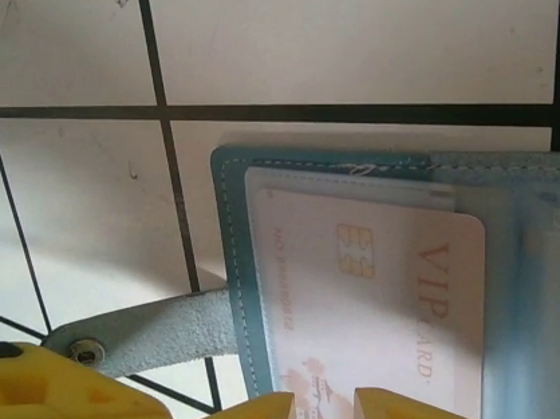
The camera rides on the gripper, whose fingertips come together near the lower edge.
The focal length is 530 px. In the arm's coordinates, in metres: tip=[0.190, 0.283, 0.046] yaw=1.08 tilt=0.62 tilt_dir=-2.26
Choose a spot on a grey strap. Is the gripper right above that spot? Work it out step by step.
Grey strap: pixel (141, 339)
Going straight down, the gripper lands at: (394, 346)
Error right in the picture ≈ -0.070 m
Error up in the picture ≈ -0.015 m
Picture right, in the arm's axes = (cos(yaw), sin(yaw)) = (cos(1.08), sin(1.08)) = (0.471, 0.882)
Picture up, in the arm's axes = (-sin(yaw), cos(yaw)) = (-0.882, 0.471)
Move = error right · picture right + error up · picture up = -0.070 · (0.471, 0.882) + (-0.015) · (-0.882, 0.471) = (-0.020, -0.069) m
Goal = tip + move = (0.190, 0.283) + (-0.020, -0.069) = (0.170, 0.214) m
Distance to move = √((-0.020)² + (-0.069)²) = 0.072 m
Lined up (within 0.02 m)? 0.072 ≥ 0.02, so no
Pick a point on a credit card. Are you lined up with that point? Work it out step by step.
Credit card: pixel (367, 284)
Going straight down, the gripper lands at: (394, 346)
Error right in the picture ≈ -0.007 m
Error up in the picture ≈ 0.013 m
Picture right, in the arm's axes = (cos(yaw), sin(yaw)) = (cos(1.08), sin(1.08)) = (0.471, 0.882)
Picture up, in the arm's axes = (-sin(yaw), cos(yaw)) = (-0.882, 0.471)
Move = error right · picture right + error up · picture up = -0.007 · (0.471, 0.882) + 0.013 · (-0.882, 0.471) = (-0.015, 0.000) m
Goal = tip + move = (0.190, 0.283) + (-0.015, 0.000) = (0.175, 0.283) m
Distance to move = √((-0.015)² + 0.000²) = 0.015 m
Lined up (within 0.02 m)? 0.015 < 0.02, so yes
